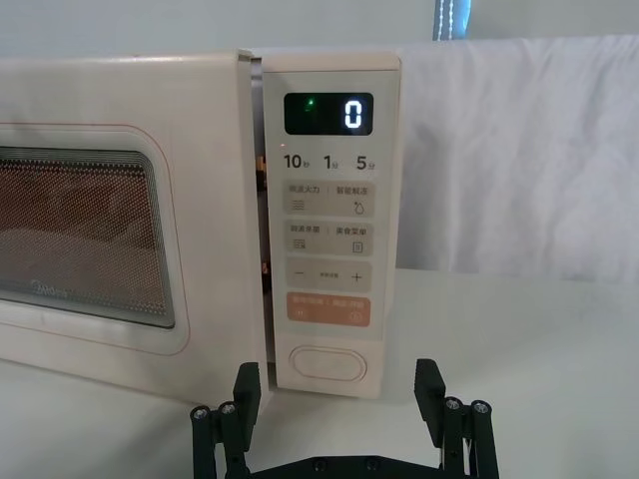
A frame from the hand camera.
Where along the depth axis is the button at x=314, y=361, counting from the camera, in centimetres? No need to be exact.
Depth: 29 centimetres.
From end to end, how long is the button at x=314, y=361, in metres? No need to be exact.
I'd guess 0.06 metres.
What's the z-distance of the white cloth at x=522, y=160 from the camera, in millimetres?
The camera is 556 millimetres from the white cloth at x=522, y=160.
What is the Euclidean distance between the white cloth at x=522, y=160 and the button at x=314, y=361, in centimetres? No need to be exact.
Around 44 centimetres, point to point.
